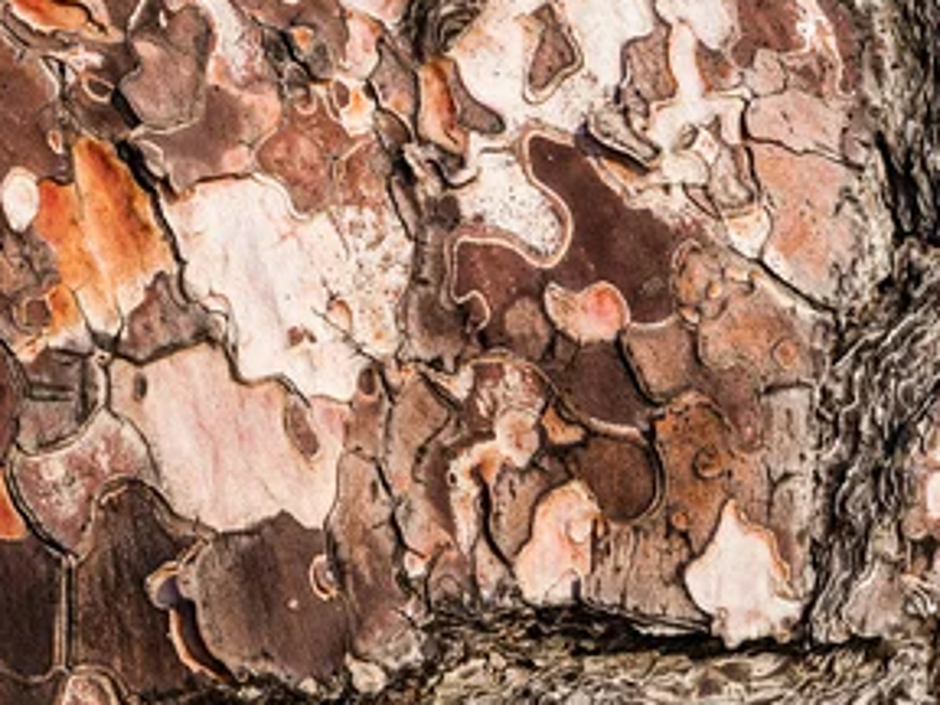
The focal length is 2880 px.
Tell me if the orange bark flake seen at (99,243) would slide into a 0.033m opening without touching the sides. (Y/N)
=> Y
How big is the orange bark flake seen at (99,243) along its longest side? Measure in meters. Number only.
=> 0.026
